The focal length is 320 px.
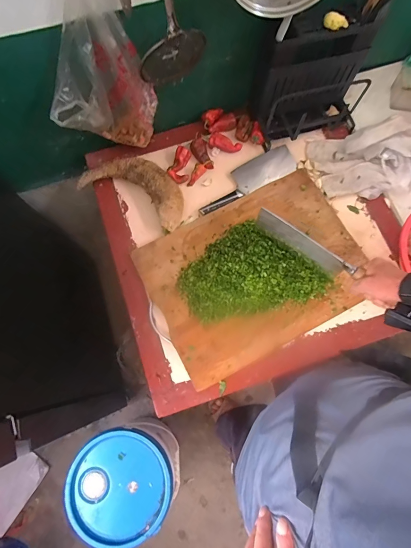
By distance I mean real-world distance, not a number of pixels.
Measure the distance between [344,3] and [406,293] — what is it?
0.678 meters

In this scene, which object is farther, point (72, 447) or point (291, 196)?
point (72, 447)

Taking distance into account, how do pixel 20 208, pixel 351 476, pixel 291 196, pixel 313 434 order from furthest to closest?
1. pixel 20 208
2. pixel 291 196
3. pixel 313 434
4. pixel 351 476

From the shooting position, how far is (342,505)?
279 mm

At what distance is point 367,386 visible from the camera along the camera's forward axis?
15.23 inches

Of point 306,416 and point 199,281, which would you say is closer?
point 306,416

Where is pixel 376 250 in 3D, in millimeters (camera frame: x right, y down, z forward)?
(425, -59, 785)

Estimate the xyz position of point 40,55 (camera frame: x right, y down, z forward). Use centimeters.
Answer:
(-32.5, -43.1, 62.2)

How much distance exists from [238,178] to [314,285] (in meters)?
0.345

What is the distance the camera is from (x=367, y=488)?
27.2cm

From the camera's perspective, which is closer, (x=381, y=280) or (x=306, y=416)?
(x=306, y=416)

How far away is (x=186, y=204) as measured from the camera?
2.698 ft

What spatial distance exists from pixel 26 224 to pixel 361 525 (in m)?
0.983

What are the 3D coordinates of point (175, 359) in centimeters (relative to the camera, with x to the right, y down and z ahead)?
(-6.9, 19.7, 72.5)

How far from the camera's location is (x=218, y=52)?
732 millimetres

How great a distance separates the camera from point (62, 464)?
131.5 cm

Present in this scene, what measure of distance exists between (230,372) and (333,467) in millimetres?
396

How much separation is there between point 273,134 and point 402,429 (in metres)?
0.777

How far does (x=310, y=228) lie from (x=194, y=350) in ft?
1.347

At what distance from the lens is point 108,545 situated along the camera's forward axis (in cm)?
90.7

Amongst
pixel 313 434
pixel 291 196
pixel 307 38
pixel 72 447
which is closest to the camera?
pixel 313 434

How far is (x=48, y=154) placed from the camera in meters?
0.837

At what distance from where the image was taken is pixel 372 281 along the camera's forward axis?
576 mm
